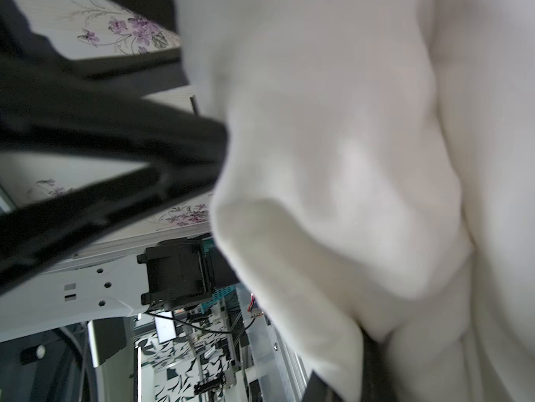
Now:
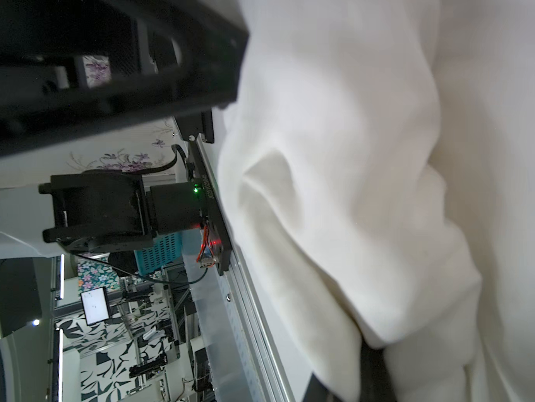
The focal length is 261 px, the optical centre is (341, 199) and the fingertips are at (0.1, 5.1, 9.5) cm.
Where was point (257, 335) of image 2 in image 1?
[298, 377]
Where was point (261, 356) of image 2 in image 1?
[300, 391]
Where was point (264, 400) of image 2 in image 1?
out of view
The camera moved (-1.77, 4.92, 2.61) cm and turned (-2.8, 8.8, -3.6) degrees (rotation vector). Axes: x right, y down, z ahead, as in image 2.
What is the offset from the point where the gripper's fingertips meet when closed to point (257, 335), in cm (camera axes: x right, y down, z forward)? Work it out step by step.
Match in image 1: (298, 377)
Lens distortion: small, but non-square pixels can throw off triangulation
Estimated depth ≈ 27.4 cm
Right of the camera ≈ -8.9 cm
Down from the camera ≈ 13.3 cm
From the fingertips = (right, down, depth) - fingertips = (-8.9, 13.3, 27.4) - (0.1, 5.1, 9.5) = (-9.0, 8.2, 17.9) cm
Between the fingers? no
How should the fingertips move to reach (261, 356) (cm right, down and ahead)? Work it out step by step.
Match in image 1: (300, 391)
Lens distortion: small, but non-square pixels can throw off triangulation
Estimated depth ≈ 27.2 cm
Right of the camera ≈ -8.4 cm
Down from the camera ≈ 15.3 cm
From the fingertips = (right, down, depth) - fingertips = (-8.4, 15.3, 27.2) - (0.1, 5.1, 9.5) = (-8.5, 10.2, 17.7) cm
Between the fingers? no
